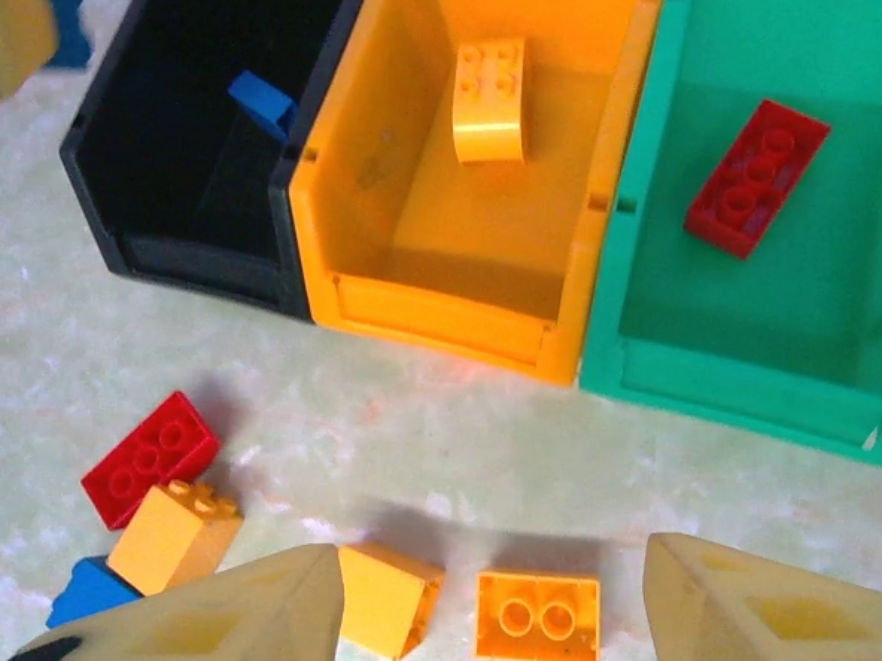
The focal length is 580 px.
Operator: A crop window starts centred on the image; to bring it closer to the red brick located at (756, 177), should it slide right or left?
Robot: right
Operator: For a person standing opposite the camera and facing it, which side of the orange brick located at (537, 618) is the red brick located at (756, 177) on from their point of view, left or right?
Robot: left
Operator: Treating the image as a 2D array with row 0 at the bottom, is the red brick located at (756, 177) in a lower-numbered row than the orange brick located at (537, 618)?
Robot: no
